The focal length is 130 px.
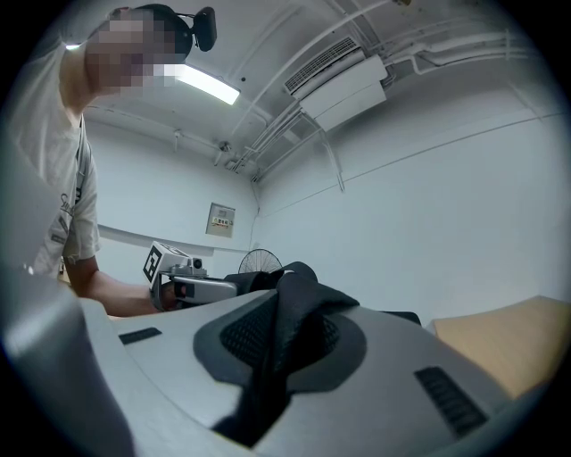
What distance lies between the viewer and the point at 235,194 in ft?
8.220

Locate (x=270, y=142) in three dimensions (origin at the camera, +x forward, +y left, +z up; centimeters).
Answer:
(200.0, 26.2, 134.8)

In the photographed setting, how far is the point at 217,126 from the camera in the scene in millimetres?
1704

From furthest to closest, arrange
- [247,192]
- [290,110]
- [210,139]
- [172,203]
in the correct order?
[247,192] → [210,139] → [172,203] → [290,110]

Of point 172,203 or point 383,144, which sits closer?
point 383,144

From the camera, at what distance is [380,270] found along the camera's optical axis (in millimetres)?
1001

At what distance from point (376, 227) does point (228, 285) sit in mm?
1309

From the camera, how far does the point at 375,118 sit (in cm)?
123.7

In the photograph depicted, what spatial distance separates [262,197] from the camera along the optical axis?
8.807ft

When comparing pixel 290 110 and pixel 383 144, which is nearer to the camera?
pixel 383 144

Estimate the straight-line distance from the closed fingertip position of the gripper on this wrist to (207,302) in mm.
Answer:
120

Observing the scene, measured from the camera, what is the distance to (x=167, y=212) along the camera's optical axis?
1.624 meters

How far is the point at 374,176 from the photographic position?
3.927 feet

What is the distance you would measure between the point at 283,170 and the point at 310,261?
1.686 metres

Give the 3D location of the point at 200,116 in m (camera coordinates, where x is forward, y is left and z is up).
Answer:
(1.487, 1.297, 1.625)

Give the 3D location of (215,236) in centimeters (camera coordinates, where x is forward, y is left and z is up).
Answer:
(208.7, 118.7, -19.0)

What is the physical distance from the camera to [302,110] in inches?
57.39

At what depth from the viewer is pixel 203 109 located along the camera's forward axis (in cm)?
139.5

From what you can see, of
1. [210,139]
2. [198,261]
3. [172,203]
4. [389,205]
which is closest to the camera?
[198,261]

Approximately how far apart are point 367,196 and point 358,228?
330 mm

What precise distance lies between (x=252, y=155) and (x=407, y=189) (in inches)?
93.84

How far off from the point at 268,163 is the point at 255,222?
1.230m

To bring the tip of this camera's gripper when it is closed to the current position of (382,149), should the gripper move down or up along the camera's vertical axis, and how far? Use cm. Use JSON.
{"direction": "up", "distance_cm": 86.0}

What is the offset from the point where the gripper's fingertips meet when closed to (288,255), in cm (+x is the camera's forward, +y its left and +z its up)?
(172.5, -3.2, -37.6)

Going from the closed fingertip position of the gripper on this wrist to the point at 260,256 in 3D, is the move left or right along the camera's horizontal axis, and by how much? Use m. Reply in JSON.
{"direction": "left", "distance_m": 0.339}

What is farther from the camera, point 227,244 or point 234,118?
point 227,244

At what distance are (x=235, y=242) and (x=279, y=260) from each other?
901 millimetres
